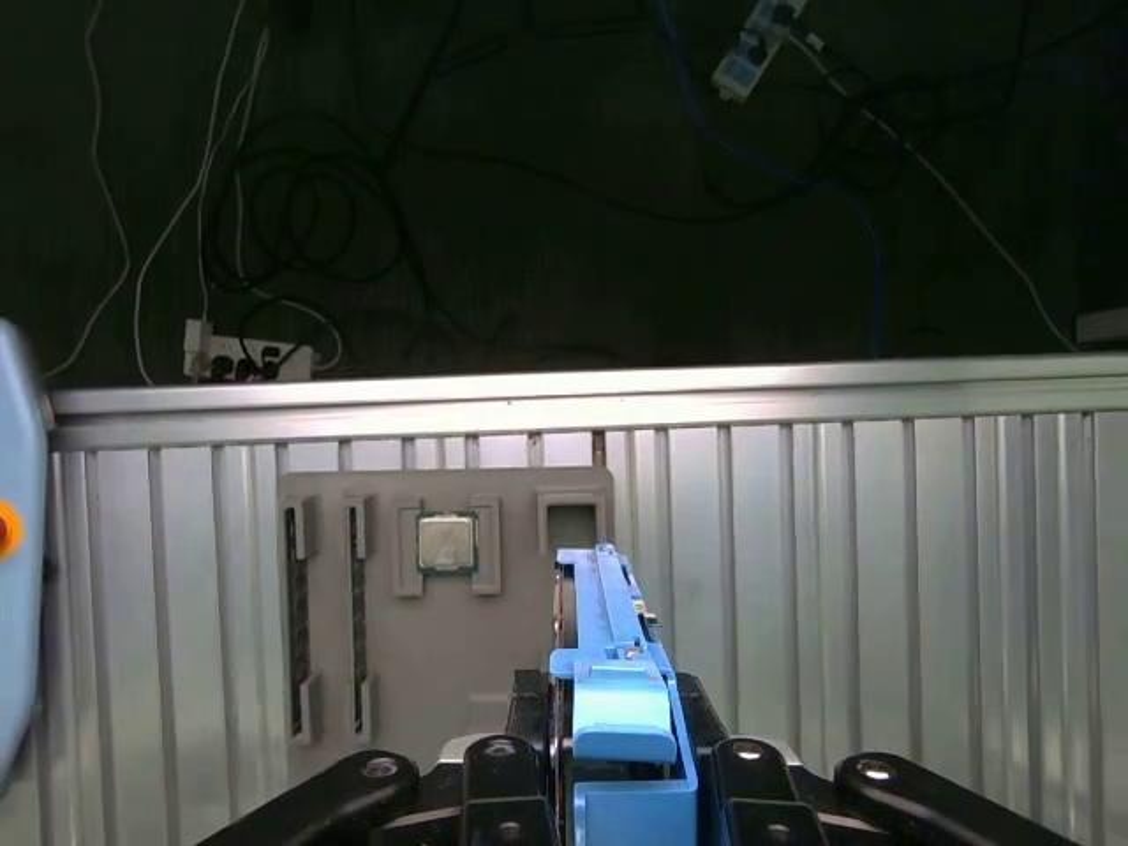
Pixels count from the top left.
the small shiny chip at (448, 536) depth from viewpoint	41.8cm
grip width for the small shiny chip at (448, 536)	3.5cm
